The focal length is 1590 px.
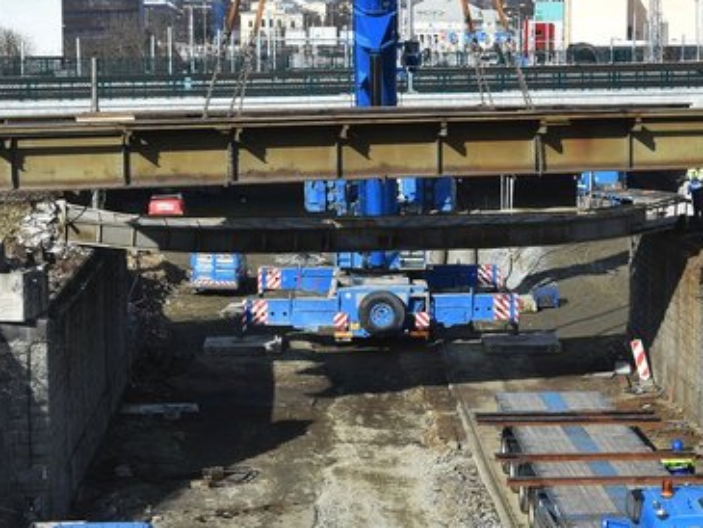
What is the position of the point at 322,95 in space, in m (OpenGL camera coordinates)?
(-0.83, 5.00, -47.33)

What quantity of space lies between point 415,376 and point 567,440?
7864 mm

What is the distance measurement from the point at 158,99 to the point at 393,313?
56.6 ft

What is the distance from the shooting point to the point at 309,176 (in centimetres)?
2574

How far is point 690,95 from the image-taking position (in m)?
49.7

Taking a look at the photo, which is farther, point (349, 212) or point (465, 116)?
point (349, 212)

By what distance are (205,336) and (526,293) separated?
26.1 ft

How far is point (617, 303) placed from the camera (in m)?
41.3

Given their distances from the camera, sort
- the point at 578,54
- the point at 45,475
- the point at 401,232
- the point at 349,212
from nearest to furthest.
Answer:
1. the point at 45,475
2. the point at 401,232
3. the point at 349,212
4. the point at 578,54

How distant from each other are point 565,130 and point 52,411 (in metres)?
9.26

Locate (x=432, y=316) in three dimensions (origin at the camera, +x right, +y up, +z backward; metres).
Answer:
(1.74, -1.13, -33.96)

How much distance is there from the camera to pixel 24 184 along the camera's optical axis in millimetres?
25117

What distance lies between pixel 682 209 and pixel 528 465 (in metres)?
7.45

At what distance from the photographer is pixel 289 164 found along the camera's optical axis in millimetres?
25731

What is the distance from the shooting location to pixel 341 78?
48.9 m

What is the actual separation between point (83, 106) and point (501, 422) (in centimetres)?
2253

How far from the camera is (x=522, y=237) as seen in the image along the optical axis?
2947 cm

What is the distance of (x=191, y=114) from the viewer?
27.4 metres

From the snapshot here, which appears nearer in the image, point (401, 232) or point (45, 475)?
point (45, 475)

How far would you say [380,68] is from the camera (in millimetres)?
31735

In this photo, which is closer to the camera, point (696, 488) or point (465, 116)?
point (696, 488)

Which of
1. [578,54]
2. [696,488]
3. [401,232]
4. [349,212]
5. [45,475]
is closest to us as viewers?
[696,488]

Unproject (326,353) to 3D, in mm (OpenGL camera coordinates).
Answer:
(-553, -2043, -36544)
